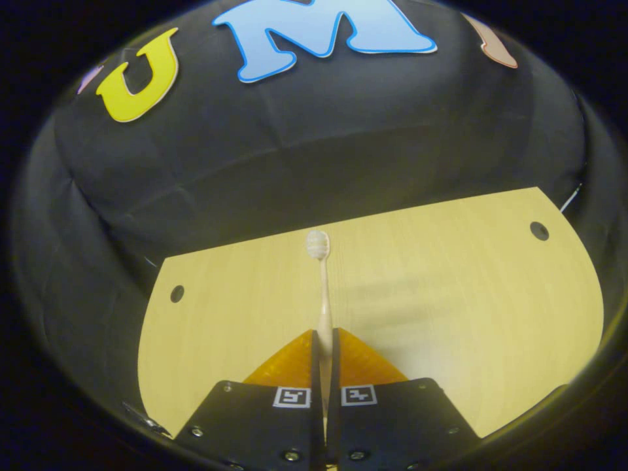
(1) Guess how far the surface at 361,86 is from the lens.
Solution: The depth is 26.5 cm.
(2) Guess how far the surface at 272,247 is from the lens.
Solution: Somewhere near 47.0 cm.
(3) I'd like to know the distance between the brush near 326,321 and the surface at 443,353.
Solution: About 22.7 cm apart.
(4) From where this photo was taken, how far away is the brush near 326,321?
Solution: Somewhere near 14.6 cm.
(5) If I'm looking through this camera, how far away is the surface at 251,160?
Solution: Its depth is about 41.2 cm.
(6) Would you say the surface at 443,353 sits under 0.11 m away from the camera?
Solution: No
